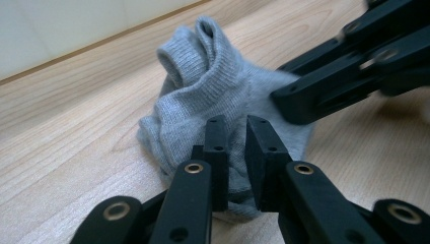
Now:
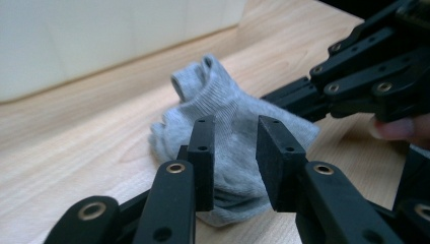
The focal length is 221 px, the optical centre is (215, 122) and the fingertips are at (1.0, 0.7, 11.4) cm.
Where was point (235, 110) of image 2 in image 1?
[247, 89]
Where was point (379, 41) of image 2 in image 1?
out of view
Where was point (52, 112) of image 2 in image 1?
[36, 96]
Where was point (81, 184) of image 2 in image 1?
[69, 178]
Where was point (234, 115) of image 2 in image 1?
[246, 96]
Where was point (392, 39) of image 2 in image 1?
out of view
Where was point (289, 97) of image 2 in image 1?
[320, 70]
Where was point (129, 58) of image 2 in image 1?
[122, 29]
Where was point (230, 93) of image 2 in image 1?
[239, 68]
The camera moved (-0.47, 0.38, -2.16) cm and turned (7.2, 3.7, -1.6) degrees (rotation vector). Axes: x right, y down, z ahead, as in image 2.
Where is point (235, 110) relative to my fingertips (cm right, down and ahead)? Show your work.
Match in image 1: (247, 89)
Lens distortion: small
With the camera's turn undone = (247, 89) rotated by (-7.2, -3.7, 1.6) degrees = (233, 118)
Disparity in y = 118 − 110 = 8 px, too small to triangulate
Depth by eye ≈ 11.1 cm
Right of the camera = (x − centre x) × depth ÷ focal length = (235 − 215) × 11.1 ÷ 221 = 1.0 cm
Down from the camera = (y − centre y) × depth ÷ focal length = (110 − 122) × 11.1 ÷ 221 = -0.6 cm
From the fingertips = (right, down, depth) − fingertips = (1.0, -0.6, 11.1) − (1.0, 0.7, 11.4) = (0.0, -1.3, -0.3) cm
Would the fingertips close on that exact spot? maybe
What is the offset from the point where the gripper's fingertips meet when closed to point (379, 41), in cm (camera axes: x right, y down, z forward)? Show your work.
Match in image 1: out of view, so can't triangulate
Depth by eye ≈ 12.0 cm
Right of the camera = (x − centre x) × depth ÷ focal length = (379 − 215) × 12.0 ÷ 221 = 8.9 cm
Down from the camera = (y − centre y) × depth ÷ focal length = (41 − 122) × 12.0 ÷ 221 = -4.4 cm
From the fingertips = (right, down, depth) − fingertips = (8.9, -4.4, 12.0) − (1.0, 0.7, 11.4) = (7.9, -5.1, 0.6) cm
Would the fingertips close on that exact spot? no
